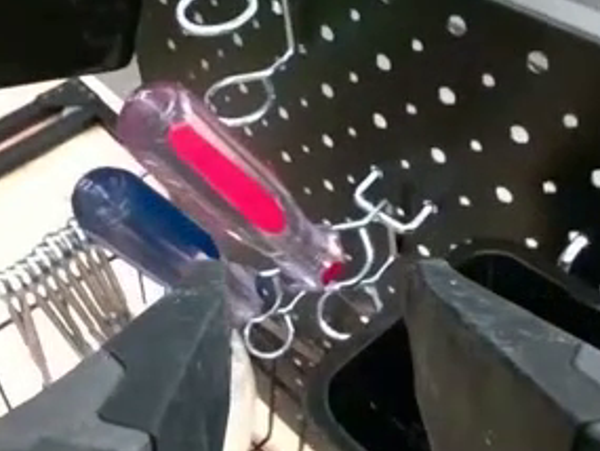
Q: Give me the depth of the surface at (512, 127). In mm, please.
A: 198 mm
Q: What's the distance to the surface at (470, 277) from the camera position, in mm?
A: 213 mm
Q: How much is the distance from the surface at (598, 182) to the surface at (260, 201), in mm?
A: 93 mm
